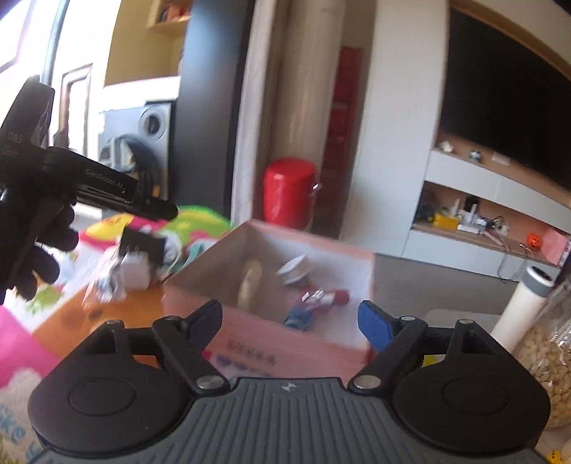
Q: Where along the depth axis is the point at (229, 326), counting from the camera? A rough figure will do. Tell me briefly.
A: Maybe 22 centimetres.
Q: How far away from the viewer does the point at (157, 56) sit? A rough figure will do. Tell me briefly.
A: The point at (157, 56) sits about 152 centimetres away.
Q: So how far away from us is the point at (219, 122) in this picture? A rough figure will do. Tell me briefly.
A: About 114 centimetres.
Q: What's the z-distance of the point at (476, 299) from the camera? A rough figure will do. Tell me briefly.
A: The camera is 141 centimetres from the point at (476, 299).
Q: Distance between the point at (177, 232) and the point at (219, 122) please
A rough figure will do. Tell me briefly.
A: My estimate is 86 centimetres.
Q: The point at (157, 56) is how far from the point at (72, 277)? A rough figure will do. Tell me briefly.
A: Approximately 206 centimetres.
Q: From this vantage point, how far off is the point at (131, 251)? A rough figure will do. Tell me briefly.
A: Looks like 31 centimetres.
